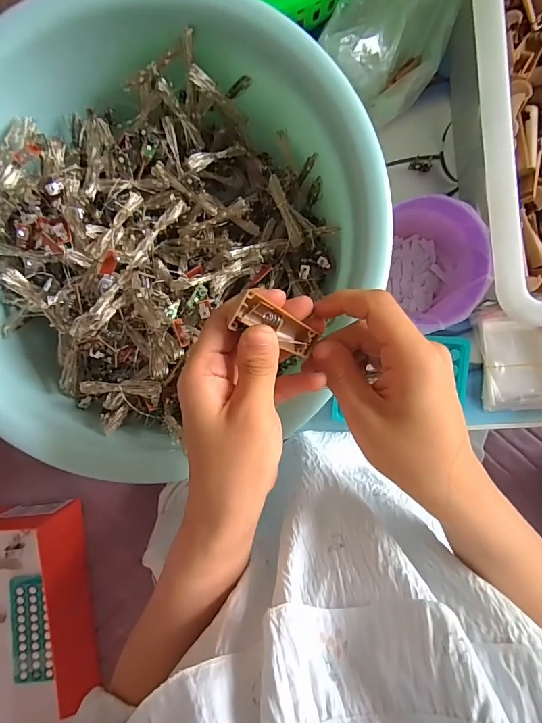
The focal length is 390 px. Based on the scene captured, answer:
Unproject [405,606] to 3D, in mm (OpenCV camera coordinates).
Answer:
(68, 123, 195)

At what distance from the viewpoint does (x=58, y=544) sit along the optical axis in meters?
0.423

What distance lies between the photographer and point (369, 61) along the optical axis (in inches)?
12.02

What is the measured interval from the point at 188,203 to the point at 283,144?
10.4 cm

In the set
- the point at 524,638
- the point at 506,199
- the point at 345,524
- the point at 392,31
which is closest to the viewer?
the point at 524,638

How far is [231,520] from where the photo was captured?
0.624ft

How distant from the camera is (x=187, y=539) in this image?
0.205 m

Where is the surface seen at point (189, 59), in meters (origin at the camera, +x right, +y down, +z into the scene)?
(-0.064, -0.239, 0.307)

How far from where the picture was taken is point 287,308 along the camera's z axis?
0.203m

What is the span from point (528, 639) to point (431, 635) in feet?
0.169

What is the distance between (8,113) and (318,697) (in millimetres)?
452

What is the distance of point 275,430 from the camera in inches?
7.52

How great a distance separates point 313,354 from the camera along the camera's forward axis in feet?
0.703

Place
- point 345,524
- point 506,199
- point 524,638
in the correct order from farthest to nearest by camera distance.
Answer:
point 506,199 > point 345,524 > point 524,638

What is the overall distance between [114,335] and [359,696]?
0.275 m

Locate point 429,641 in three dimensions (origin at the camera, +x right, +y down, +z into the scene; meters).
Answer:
(0.073, 0.129, 0.178)

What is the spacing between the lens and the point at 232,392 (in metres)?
0.196

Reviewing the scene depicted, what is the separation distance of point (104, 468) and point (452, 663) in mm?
268

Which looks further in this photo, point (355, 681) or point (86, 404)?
point (86, 404)

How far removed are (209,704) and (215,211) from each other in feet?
1.062

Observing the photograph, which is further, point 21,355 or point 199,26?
point 21,355

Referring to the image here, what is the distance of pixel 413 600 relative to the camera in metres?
0.194

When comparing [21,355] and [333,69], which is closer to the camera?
[333,69]
